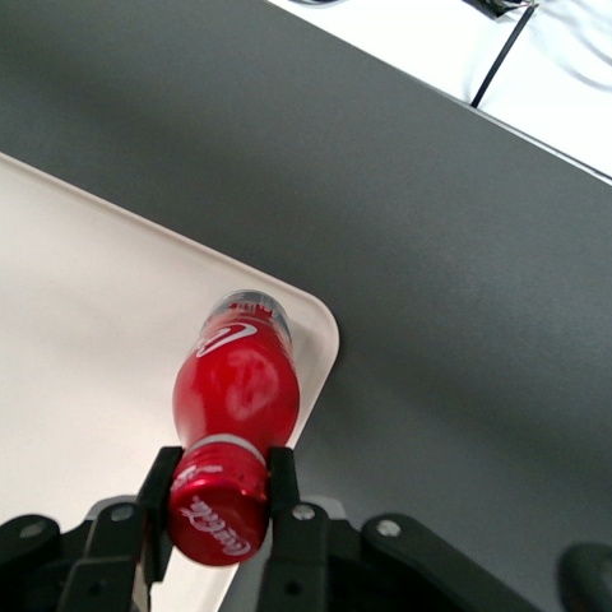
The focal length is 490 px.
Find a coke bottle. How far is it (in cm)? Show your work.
Pixel: (233, 386)
Endpoints: (176, 425), (292, 431)
Apparent span = √((292 - 176)² + (431 - 425)²) = 116 px
Real span ≈ 4.0 cm
Depth = focal length · real span / apparent span = 490 · 4.0 / 116 = 16.9 cm
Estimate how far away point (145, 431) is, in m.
0.35
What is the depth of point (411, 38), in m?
0.35
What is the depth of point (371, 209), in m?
0.35
